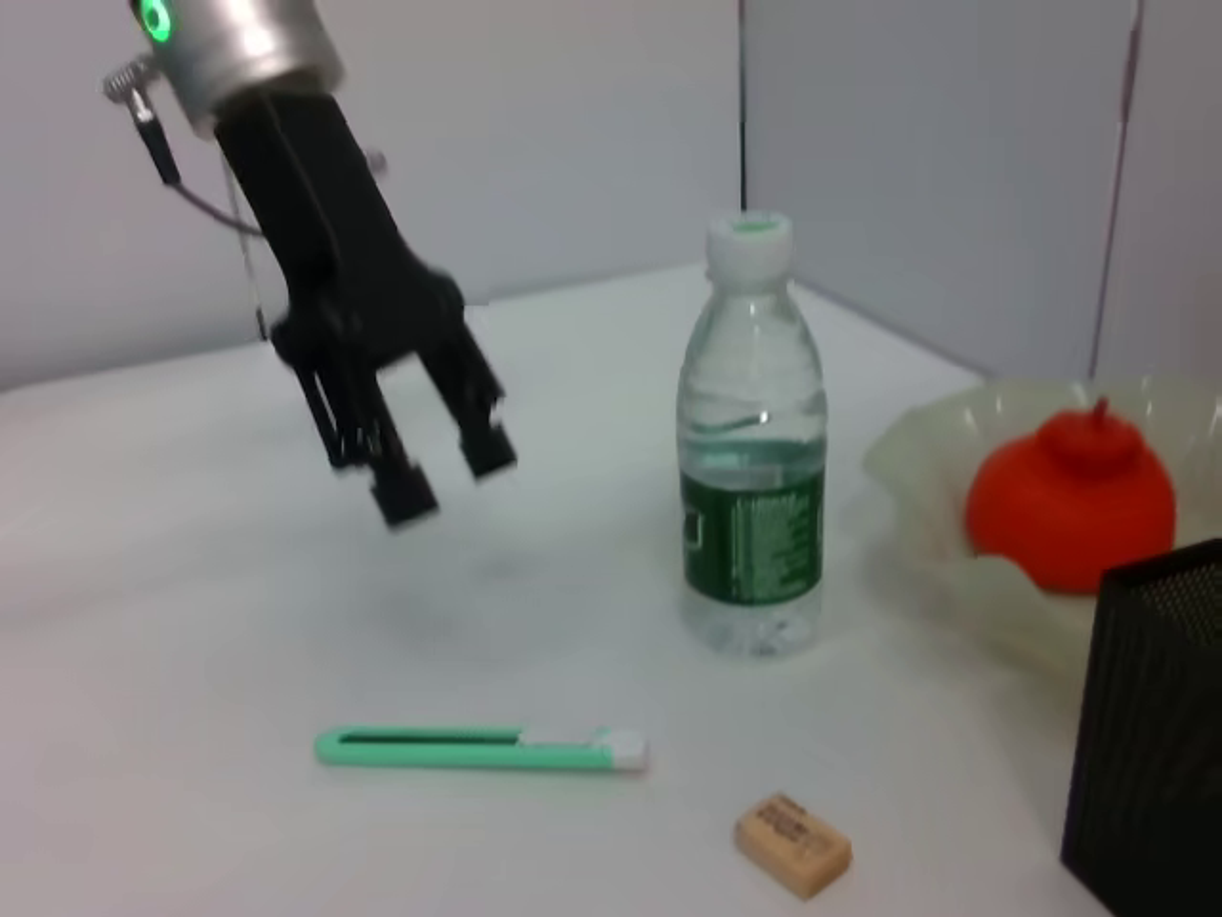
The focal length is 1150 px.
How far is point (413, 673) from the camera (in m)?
0.488
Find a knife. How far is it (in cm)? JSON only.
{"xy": [478, 751], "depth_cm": 42.9}
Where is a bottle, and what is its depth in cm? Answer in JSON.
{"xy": [751, 478], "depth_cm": 44.4}
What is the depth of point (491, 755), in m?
0.427
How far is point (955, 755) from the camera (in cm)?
42.6
